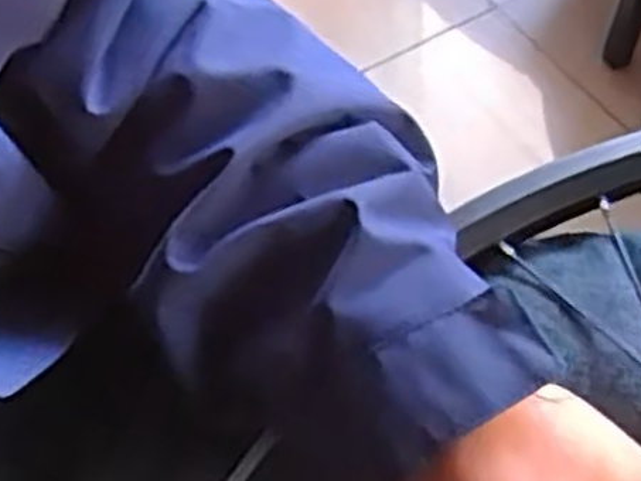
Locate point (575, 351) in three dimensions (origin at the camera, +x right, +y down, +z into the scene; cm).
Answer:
(9.2, 4.0, 37.3)

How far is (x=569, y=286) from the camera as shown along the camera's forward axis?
1.263ft

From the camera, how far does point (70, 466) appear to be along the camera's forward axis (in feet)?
1.38

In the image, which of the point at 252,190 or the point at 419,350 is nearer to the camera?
the point at 419,350

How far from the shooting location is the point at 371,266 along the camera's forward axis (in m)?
0.33

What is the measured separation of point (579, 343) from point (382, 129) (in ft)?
0.34

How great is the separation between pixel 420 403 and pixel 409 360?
0.01 meters

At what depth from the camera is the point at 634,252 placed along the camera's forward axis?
0.39m

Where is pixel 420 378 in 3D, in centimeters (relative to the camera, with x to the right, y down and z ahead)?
(3.0, 4.0, 31.0)

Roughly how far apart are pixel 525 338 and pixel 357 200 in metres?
0.07

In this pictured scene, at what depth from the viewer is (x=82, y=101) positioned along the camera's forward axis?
36.4cm

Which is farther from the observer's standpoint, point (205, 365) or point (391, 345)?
point (205, 365)

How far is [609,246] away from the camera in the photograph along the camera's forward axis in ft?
1.30

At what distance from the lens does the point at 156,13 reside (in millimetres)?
378

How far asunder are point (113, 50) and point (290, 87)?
0.207 feet

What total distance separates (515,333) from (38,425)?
0.19 m

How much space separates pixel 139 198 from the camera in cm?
38.0

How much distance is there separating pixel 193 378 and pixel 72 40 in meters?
0.12

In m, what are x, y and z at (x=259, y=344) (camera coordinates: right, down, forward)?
(-0.017, 0.032, 0.336)

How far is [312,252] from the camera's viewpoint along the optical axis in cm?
35.0

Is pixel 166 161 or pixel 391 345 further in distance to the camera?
pixel 166 161
